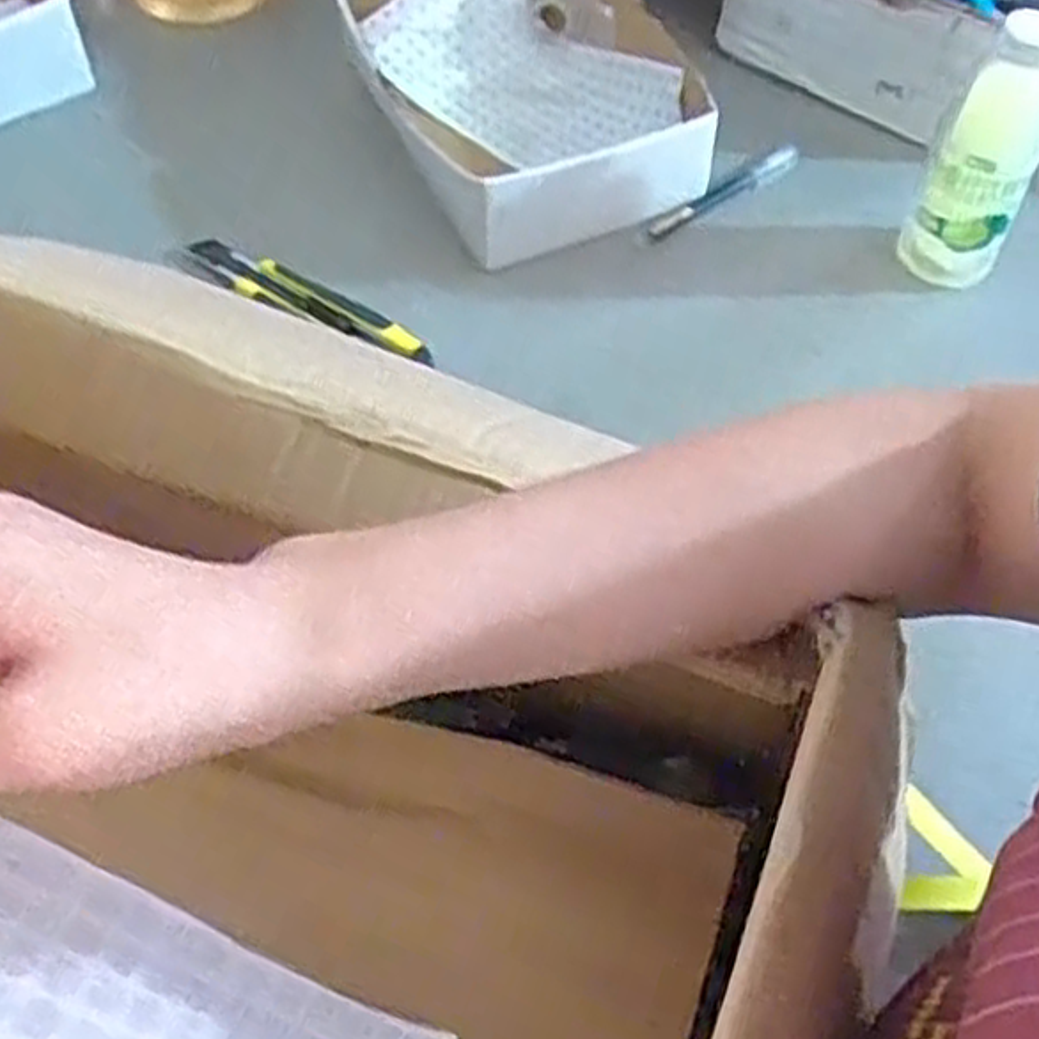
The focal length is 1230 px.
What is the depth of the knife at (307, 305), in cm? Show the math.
Edge pixels: (182, 254), (427, 345)
True size across the line of sight ≈ 14.9 cm
Size in pixels = √((427 − 182)² + (345 − 254)²) = 261 px
Depth = focal length × true size ÷ size in pixels = 1230 × 14.9 ÷ 261 = 70.2 cm
